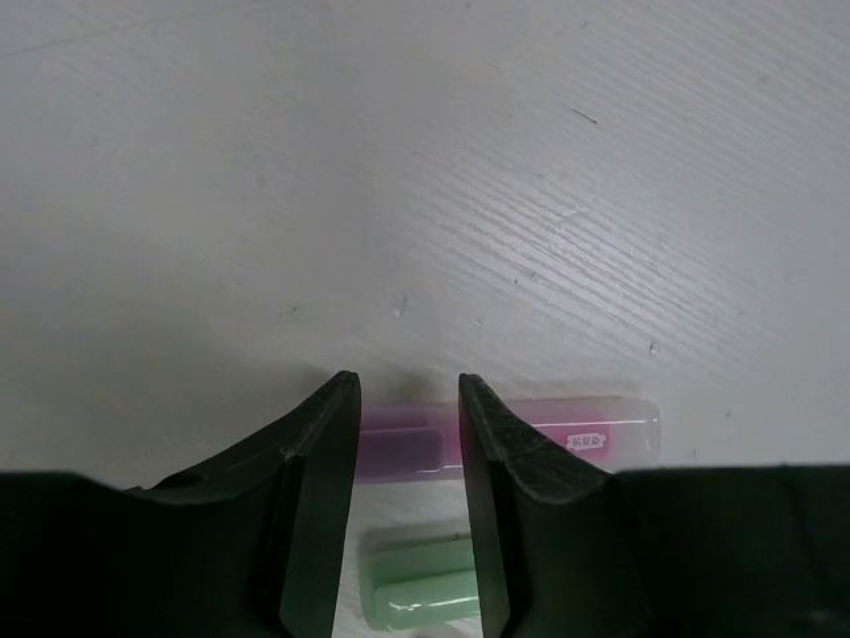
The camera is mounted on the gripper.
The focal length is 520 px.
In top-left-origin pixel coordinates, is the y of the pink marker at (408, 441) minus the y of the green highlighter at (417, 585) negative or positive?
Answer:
Negative
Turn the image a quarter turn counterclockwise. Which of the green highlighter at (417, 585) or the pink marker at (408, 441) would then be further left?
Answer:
The pink marker
